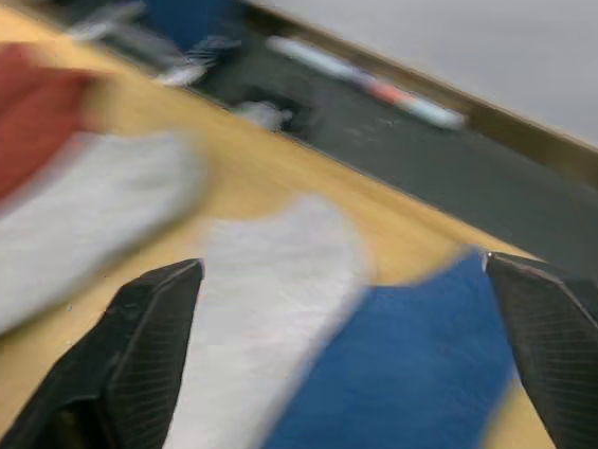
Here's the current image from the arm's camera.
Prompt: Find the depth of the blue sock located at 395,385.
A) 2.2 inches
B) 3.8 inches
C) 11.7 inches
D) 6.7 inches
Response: D)

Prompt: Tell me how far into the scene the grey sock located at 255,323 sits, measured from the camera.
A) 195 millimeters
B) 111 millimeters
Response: A)

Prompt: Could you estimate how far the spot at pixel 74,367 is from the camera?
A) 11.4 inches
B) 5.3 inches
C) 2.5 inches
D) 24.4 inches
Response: C)

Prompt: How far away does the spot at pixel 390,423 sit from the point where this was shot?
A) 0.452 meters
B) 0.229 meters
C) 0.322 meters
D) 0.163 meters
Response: D)

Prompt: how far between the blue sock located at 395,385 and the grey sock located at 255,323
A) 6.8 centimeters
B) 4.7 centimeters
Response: A)

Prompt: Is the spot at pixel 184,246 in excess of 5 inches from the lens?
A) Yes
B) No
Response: A)

